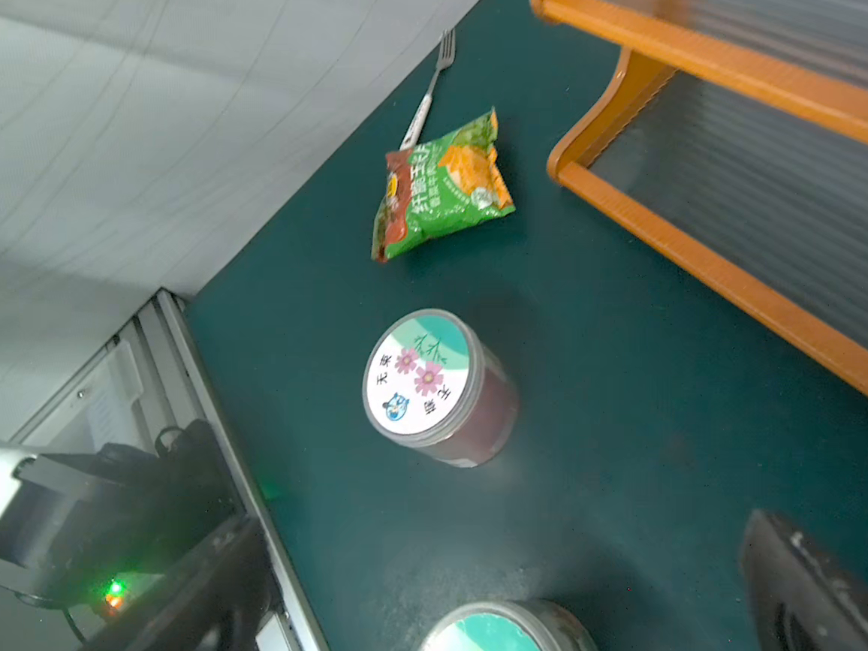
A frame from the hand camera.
The green snack packet sits 398 mm from the gripper's fingertips.
